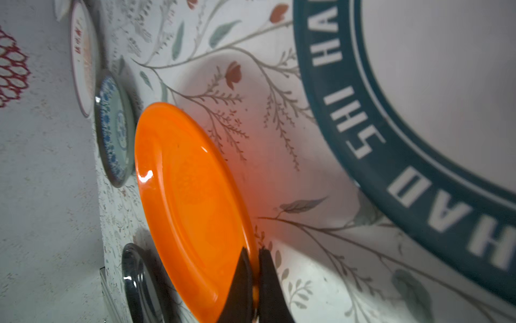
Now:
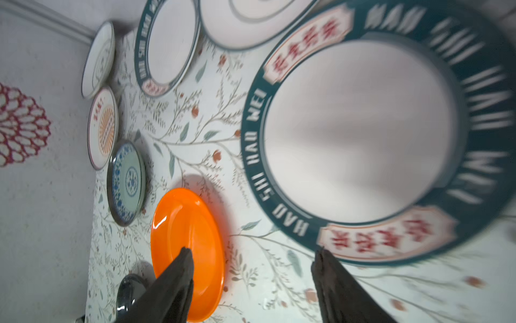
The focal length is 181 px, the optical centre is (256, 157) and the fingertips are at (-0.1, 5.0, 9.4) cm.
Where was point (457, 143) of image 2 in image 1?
out of view
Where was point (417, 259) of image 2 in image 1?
out of view
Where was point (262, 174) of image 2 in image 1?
[352, 91]
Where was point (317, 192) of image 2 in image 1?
out of view
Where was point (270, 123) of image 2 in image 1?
out of view
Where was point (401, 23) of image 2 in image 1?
out of view
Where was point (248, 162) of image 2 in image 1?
[313, 62]
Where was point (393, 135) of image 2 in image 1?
out of view
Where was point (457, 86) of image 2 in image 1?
out of view
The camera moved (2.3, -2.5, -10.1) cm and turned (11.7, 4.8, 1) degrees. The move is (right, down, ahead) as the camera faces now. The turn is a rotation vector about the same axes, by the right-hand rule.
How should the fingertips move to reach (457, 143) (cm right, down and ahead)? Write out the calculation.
In image 1: out of view, so can't triangulate
Estimated depth ≈ 10.8 cm
Right of the camera = (x - centre x) × depth / focal length = (457 - 256) × 10.8 / 181 = 12.0 cm
Down from the camera = (y - centre y) × depth / focal length = (143 - 157) × 10.8 / 181 = -0.8 cm
From the fingertips = (right, down, depth) - fingertips = (12.0, -0.8, 10.8) - (-0.1, 5.0, 9.4) = (12.1, -5.8, 1.4) cm
Between the fingers? no
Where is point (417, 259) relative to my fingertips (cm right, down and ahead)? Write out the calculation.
In image 1: out of view, so can't triangulate
Estimated depth ≈ 10.7 cm
Right of the camera ≈ 9.6 cm
Down from the camera ≈ 5.7 cm
From the fingertips = (right, down, depth) - fingertips = (9.6, 5.7, 10.7) - (-0.1, 5.0, 9.4) = (9.7, 0.7, 1.3) cm
Between the fingers? no
